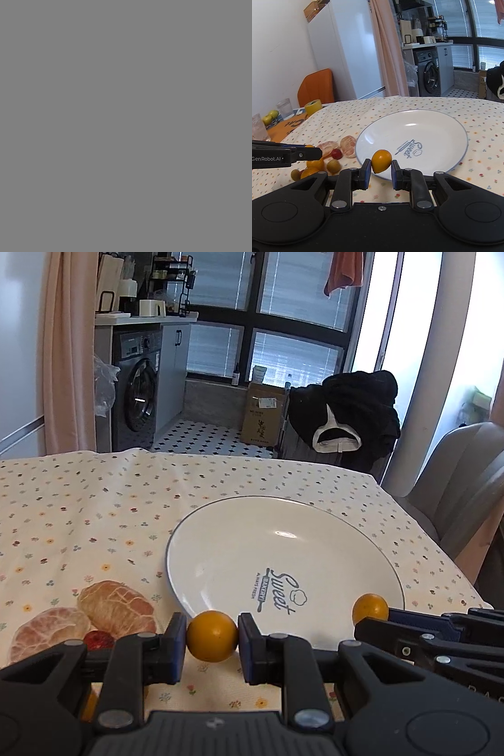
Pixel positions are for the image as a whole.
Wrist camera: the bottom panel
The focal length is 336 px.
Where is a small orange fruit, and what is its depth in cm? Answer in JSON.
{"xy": [212, 635], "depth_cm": 13.2}
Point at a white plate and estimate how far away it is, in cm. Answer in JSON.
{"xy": [230, 547], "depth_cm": 31.9}
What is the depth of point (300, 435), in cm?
114.4
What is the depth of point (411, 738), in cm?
4.6
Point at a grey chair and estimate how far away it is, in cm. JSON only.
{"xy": [461, 483], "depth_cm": 91.2}
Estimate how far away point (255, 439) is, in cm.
245.6
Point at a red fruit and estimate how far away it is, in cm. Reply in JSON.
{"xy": [97, 638], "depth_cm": 21.5}
